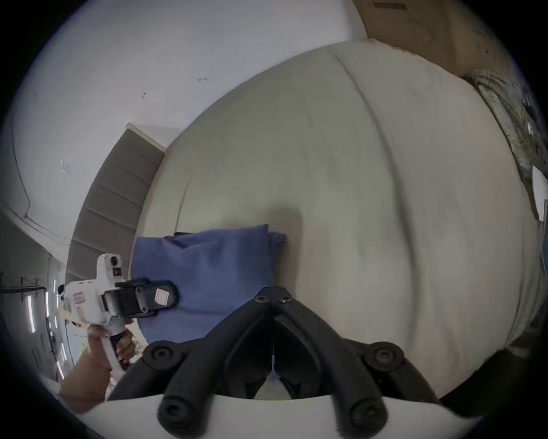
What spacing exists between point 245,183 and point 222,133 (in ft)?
0.930

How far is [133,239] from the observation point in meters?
0.640

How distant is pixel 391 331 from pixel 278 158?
0.995 feet

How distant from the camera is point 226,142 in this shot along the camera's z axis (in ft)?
1.339

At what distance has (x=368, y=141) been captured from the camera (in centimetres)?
20.1

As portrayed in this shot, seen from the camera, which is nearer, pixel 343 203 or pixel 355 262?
pixel 355 262

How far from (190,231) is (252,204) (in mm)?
175

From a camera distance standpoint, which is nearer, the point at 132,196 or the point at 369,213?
the point at 369,213

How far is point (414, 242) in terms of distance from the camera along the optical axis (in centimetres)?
13.2

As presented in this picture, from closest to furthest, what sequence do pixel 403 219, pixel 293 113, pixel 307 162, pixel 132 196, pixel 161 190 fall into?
pixel 403 219
pixel 307 162
pixel 293 113
pixel 161 190
pixel 132 196

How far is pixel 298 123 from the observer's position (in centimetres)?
29.0

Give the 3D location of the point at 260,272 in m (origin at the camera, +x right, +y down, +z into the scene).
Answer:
(-0.015, 0.057, 0.171)

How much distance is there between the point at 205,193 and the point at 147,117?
97.6 cm

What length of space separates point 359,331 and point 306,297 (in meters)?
0.074

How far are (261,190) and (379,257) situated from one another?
0.659 ft

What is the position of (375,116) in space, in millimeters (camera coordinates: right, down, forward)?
(175, -178, 207)

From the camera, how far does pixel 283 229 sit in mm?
221

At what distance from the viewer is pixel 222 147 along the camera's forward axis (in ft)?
1.346

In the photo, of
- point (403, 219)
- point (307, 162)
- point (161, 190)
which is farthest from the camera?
point (161, 190)

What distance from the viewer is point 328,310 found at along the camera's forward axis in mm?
155

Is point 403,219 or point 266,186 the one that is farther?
point 266,186

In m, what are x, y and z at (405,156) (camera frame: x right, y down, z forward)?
(0.181, -0.087, 0.164)

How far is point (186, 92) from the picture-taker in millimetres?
654
